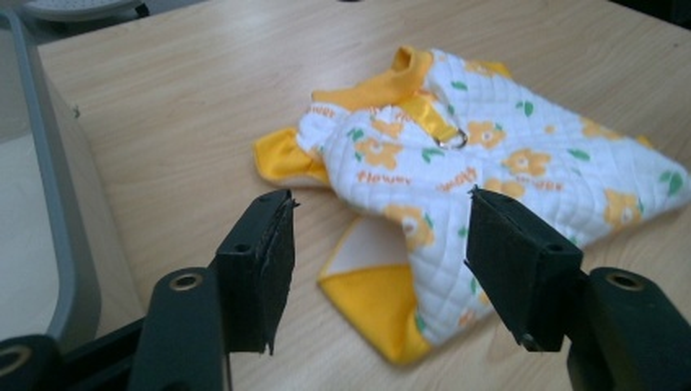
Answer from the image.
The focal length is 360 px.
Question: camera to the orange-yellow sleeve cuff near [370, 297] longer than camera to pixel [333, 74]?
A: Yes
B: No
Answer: B

